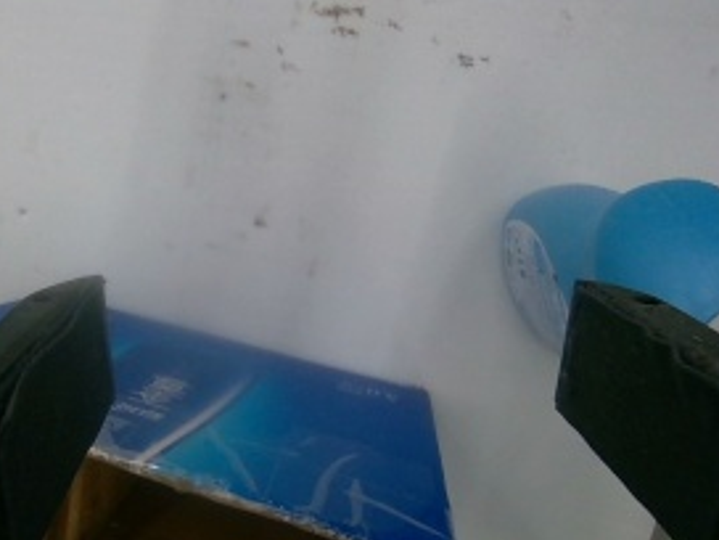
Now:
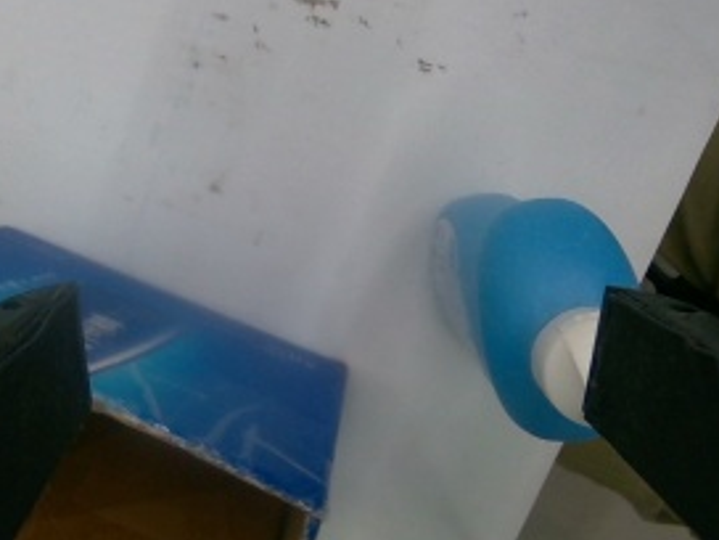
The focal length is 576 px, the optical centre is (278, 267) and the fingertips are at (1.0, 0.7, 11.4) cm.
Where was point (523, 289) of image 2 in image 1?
[660, 287]
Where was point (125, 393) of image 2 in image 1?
[211, 465]
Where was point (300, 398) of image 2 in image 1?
[391, 438]
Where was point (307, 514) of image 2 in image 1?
out of view
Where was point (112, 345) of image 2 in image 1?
[183, 409]
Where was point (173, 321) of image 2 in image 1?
[238, 371]
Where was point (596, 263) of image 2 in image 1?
out of view
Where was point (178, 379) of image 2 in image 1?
[261, 439]
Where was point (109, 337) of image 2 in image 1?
[178, 400]
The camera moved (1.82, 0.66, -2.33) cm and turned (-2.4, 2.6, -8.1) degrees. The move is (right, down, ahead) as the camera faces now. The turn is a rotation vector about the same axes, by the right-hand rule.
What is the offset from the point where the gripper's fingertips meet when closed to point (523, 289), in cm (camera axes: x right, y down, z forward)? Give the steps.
Same point in image 1: (660, 287)
Lens distortion: small
Corrected for the turn = (660, 287) rotated by (2.4, -2.6, 8.1) degrees = (618, 313)
Disparity in x = 618 - 523 = 95 px
Pixels from centre = 618 - 278 = 340 px
Depth = (focal length * move right - pixels from centre * move ahead) / disparity = (576 * 1.82 - 340 * (-2.33)) / 95 = (1048.32 - (-792.2)) / 95 = 1840.52 / 95 = 19.4 cm
Right of the camera = (x - centre x) * depth / focal length = (523 - 278) * 19.4 / 576 = 8.3 cm
Down from the camera = (y - centre y) * depth / focal length = (289 - 267) * 19.4 / 576 = 0.7 cm
From the fingertips = (right, down, depth) - fingertips = (8.3, 0.7, 19.4) - (1.0, 0.7, 11.4) = (7.3, 0.0, 8.0) cm
Between the fingers? no
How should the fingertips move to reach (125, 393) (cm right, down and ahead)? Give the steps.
Same point in image 1: (211, 465)
Lens distortion: small
Corrected for the turn = (211, 465) rotated by (2.4, -2.6, 8.1) degrees = (160, 427)
Disparity in x = 160 - 125 = 35 px
Pixels from centre = 160 - 278 = -118 px
Depth = (focal length * move right - pixels from centre * move ahead) / disparity = (576 * 1.82 - (-118) * (-2.33)) / 35 = (1048.32 - 274.94) / 35 = 773.38 / 35 = 22.1 cm
Right of the camera = (x - centre x) * depth / focal length = (125 - 278) * 22.1 / 576 = -5.9 cm
Down from the camera = (y - centre y) * depth / focal length = (393 - 267) * 22.1 / 576 = 4.8 cm
From the fingertips = (right, down, depth) - fingertips = (-5.9, 4.8, 22.1) - (1.0, 0.7, 11.4) = (-6.9, 4.1, 10.7) cm
Between the fingers? no
